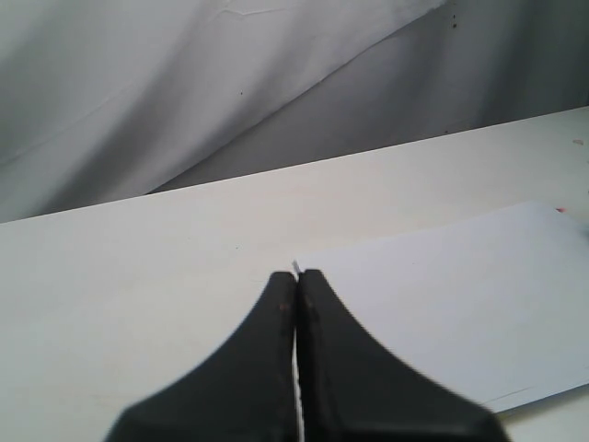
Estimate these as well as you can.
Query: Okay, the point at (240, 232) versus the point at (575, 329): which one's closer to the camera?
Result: That would be the point at (575, 329).
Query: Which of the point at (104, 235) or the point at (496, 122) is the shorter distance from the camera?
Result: The closer one is the point at (104, 235).
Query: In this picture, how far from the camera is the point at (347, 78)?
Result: About 97.4 centimetres.
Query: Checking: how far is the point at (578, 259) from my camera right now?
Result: Looks like 44.4 centimetres.
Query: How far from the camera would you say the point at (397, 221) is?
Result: I'd estimate 54.7 centimetres.
